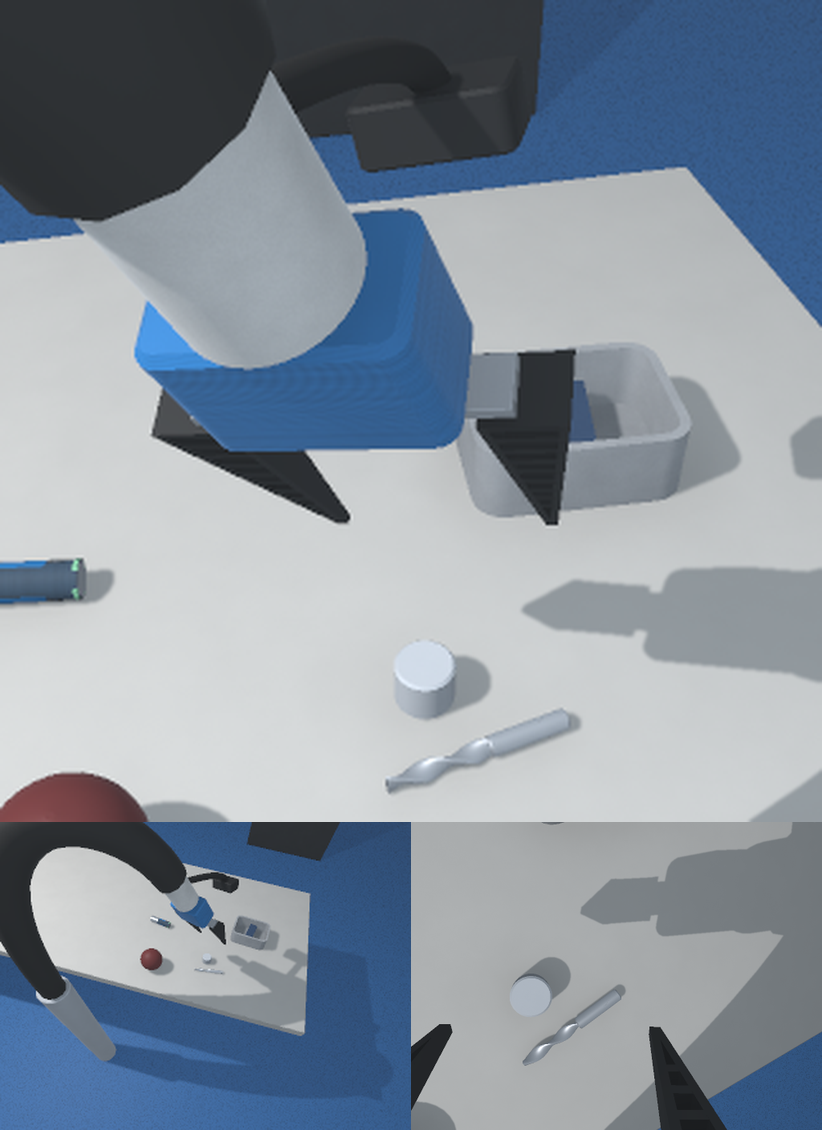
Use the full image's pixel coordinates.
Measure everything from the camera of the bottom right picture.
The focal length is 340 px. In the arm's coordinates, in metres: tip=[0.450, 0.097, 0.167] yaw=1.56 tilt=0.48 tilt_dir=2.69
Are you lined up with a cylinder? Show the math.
Cylinder: pixel (531, 995)
Spot straight below the gripper: (542, 996)
Offset right in the picture ~ -0.008 m
Offset up in the picture ~ 0.001 m
Picture right, in the arm's axes = (cos(yaw), sin(yaw)) = (cos(1.56), sin(1.56)) = (0.011, 1.000)
Picture up, in the arm's axes = (-sin(yaw), cos(yaw)) = (-1.000, 0.011)
Move = offset right * picture right + offset up * picture up = -0.008 * (0.011, 1.000) + 0.001 * (-1.000, 0.011) = (-0.001, -0.008) m
Target = tip + move = (0.450, 0.097) + (-0.001, -0.008) = (0.449, 0.089) m
Length of the move = sqrt((-0.001)**2 + (-0.008)**2) = 0.008 m
Lined up (within 0.02 m)? 0.008 < 0.02, so yes
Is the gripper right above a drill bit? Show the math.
Drill bit: pixel (573, 1027)
Spot straight below the gripper: (542, 996)
Offset right in the picture ~ 0.023 m
Offset up in the picture ~ -0.027 m
Picture right, in the arm's axes = (cos(yaw), sin(yaw)) = (cos(1.56), sin(1.56)) = (0.011, 1.000)
Picture up, in the arm's axes = (-sin(yaw), cos(yaw)) = (-1.000, 0.011)
Move = offset right * picture right + offset up * picture up = 0.023 * (0.011, 1.000) + (-0.027) * (-1.000, 0.011) = (0.027, 0.023) m
Target = tip + move = (0.450, 0.097) + (0.027, 0.023) = (0.477, 0.120) m
Length of the move = sqrt(0.027**2 + 0.023**2) = 0.035 m
Lined up (within 0.02 m)? 0.035 >= 0.02, so no
